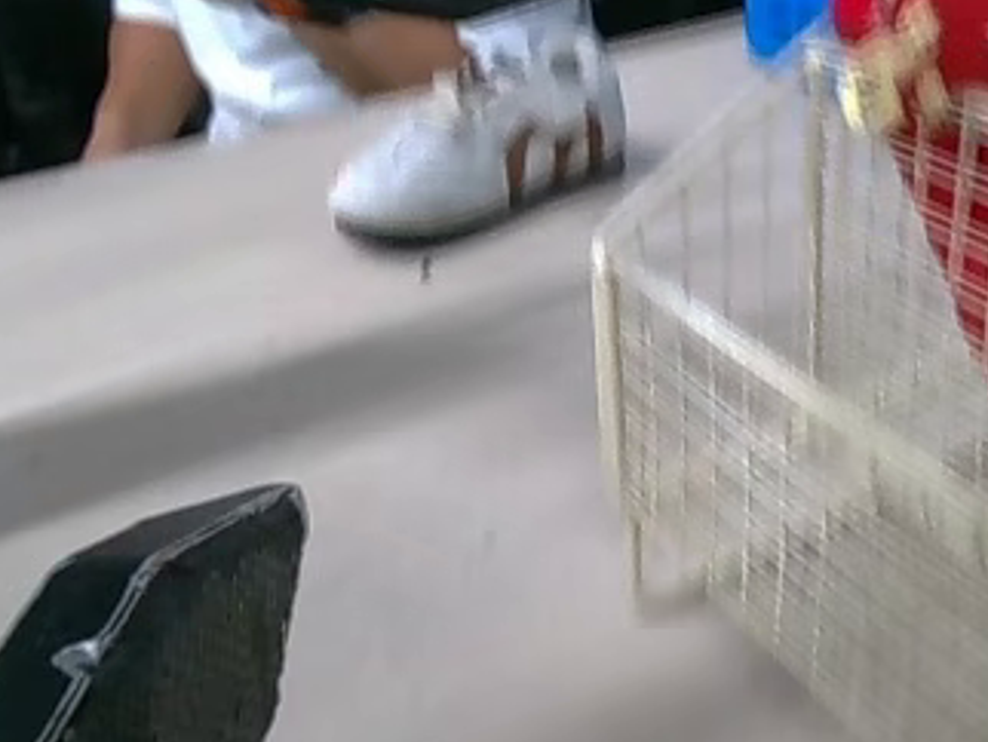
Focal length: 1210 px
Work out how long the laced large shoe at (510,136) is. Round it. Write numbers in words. six inches
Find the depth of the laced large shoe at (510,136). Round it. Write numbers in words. twenty-one inches
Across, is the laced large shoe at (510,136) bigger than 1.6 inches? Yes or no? yes
